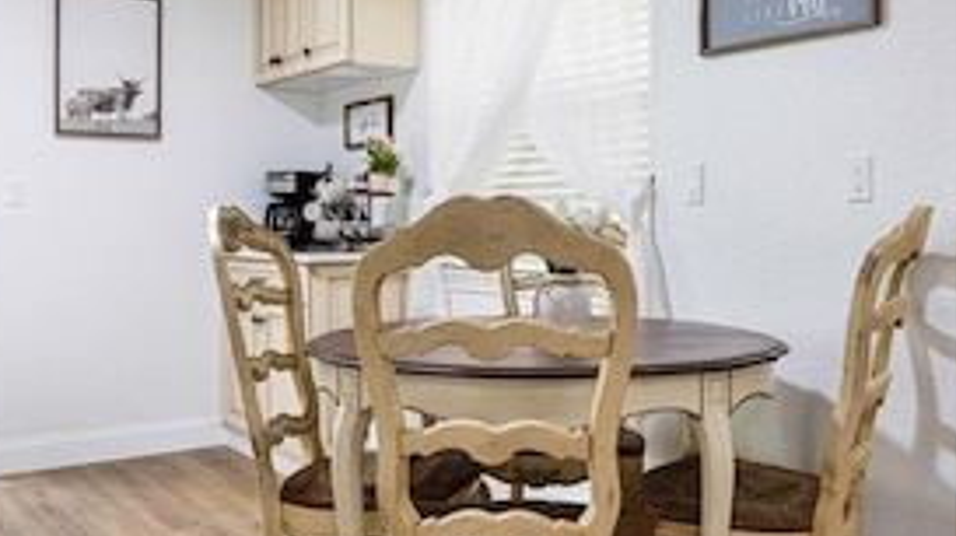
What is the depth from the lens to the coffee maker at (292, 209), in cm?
485.7
